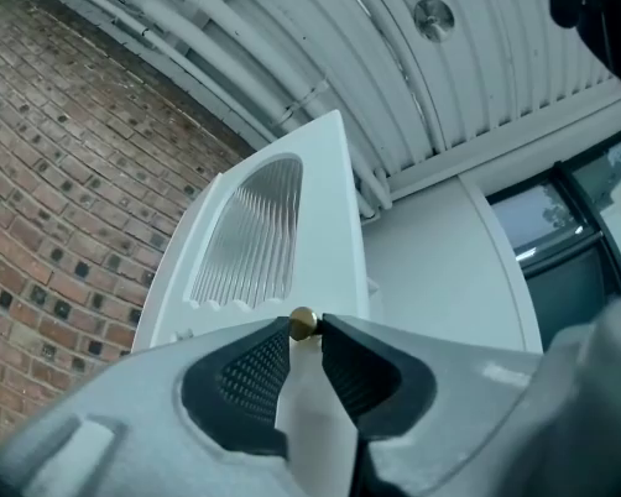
Can you tell how far pixel (382, 126) is from the camera? A rough figure will do.
about 1154 millimeters
Give the pixel coordinates of a small brass knob.
(301, 325)
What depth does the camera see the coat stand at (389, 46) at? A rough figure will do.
not in this picture
